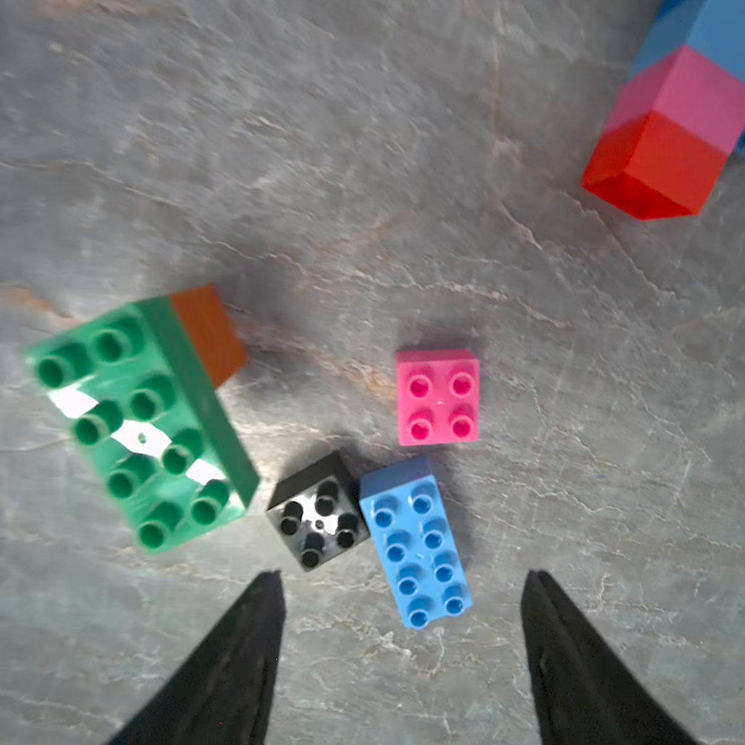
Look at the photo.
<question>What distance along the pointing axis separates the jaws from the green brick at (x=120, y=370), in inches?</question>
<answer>About 1.3 inches, forward only.</answer>
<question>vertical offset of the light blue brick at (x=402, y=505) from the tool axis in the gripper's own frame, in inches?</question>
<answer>Shift 1.5 inches down.</answer>
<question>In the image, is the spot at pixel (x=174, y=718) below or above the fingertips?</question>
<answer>The spot at pixel (x=174, y=718) appears below the fingertips in the image.</answer>
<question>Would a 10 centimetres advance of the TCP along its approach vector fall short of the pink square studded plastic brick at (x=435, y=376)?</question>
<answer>No</answer>
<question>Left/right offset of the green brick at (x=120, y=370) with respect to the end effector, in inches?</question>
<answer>My estimate is 2.9 inches to the left.</answer>
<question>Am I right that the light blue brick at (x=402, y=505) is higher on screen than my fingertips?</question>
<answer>Yes.</answer>
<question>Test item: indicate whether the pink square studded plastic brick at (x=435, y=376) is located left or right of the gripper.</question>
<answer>The answer is right.</answer>
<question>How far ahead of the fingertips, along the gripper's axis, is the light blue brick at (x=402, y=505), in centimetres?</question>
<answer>Approx. 6.6 centimetres.</answer>
